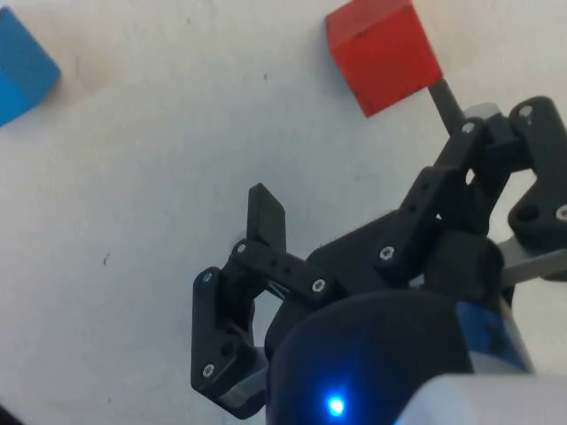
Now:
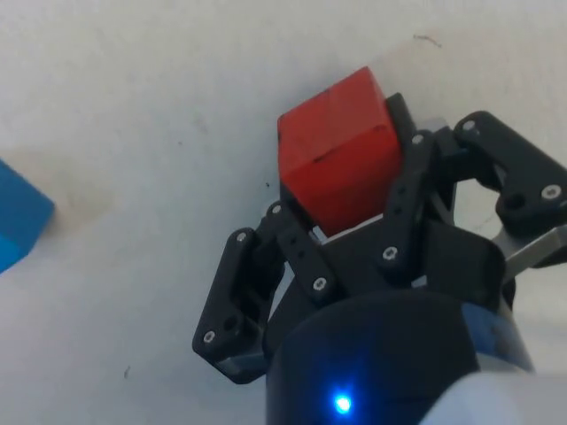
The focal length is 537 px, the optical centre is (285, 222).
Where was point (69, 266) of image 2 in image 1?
[65, 139]
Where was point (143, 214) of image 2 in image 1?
[144, 94]
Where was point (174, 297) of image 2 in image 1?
[161, 186]
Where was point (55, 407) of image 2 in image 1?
[29, 288]
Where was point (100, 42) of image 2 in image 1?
out of view
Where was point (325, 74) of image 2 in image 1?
out of view
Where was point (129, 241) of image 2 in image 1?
[127, 120]
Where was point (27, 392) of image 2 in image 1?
[4, 269]
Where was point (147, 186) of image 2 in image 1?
[152, 64]
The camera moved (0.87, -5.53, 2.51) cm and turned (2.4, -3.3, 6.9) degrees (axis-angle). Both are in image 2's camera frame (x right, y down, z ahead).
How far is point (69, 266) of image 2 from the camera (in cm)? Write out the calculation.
Match in image 1: (65, 139)
Lens distortion: small
With the camera's turn undone = (65, 139) rotated by (-2.4, 3.3, -6.9) degrees = (94, 188)
Parallax in y = 188 - 266 = -78 px
Pixels from centre = 188 - 222 = -34 px
Depth = (focal length * move down - pixels from centre * move ahead) / parallax = (537 * (-5.53) - (-34) * 2.51) / (-78) = (-2969.61 - (-85.34)) / (-78) = -2884.27 / (-78) = 37.0 cm
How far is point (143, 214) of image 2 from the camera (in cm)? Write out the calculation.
Match in image 1: (144, 94)
Lens distortion: small
With the camera's turn undone = (144, 94) rotated by (-2.4, 3.3, -6.9) degrees = (165, 135)
Parallax in y = 135 - 214 = -79 px
Pixels from centre = 135 - 222 = -87 px
Depth = (focal length * move down - pixels from centre * move ahead) / parallax = (537 * (-5.53) - (-87) * 2.51) / (-79) = (-2969.61 - (-218.37)) / (-79) = -2751.24 / (-79) = 34.8 cm
